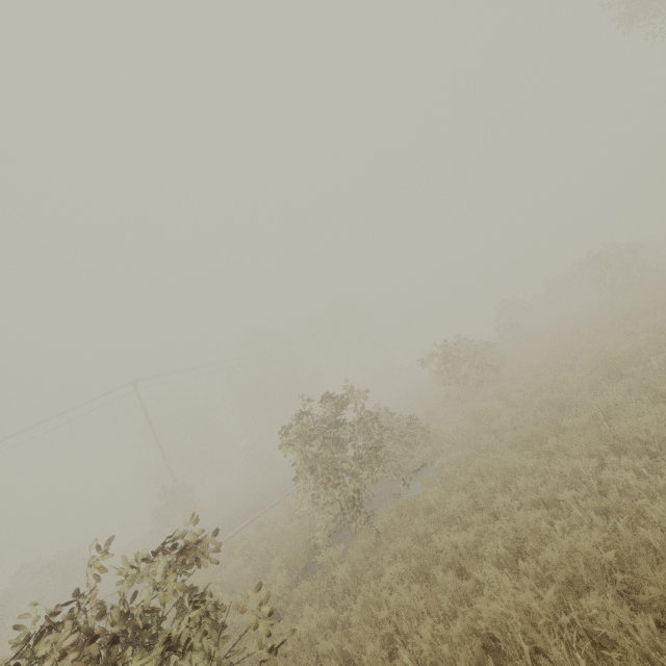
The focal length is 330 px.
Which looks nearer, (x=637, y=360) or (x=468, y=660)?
(x=468, y=660)

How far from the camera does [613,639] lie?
3041 mm

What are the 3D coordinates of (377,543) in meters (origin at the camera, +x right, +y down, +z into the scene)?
(1.00, 4.74, 7.50)

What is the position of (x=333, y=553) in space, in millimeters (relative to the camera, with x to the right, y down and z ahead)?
(11, 4655, 7043)

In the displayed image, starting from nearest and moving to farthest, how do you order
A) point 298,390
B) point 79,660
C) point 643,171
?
point 79,660, point 298,390, point 643,171

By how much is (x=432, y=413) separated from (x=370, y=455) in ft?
26.2

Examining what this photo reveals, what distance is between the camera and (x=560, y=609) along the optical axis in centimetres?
366

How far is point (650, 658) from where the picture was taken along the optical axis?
286 cm

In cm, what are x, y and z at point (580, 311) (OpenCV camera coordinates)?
(1683, -145, 2267)

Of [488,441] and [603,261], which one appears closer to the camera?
[488,441]

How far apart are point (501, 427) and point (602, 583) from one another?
6.00 m

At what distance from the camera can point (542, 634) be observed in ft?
11.2

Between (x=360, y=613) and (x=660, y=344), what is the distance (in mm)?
10456

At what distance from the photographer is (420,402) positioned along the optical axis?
2130 cm

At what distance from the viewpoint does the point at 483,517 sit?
5969 millimetres

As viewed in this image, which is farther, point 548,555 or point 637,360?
point 637,360

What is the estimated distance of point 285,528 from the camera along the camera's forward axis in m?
11.7

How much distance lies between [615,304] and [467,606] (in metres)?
20.4

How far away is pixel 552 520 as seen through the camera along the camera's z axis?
5277 mm

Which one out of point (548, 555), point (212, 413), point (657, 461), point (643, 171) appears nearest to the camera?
point (548, 555)
